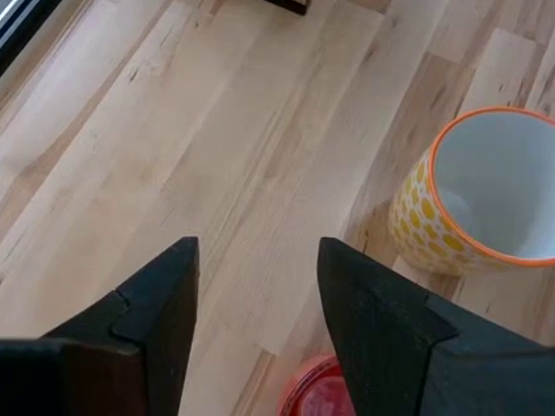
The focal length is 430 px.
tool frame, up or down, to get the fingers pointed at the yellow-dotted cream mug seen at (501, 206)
Down.
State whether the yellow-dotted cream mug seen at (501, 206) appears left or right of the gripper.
Right.
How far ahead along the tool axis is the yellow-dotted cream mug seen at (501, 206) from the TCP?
About 6.3 inches.
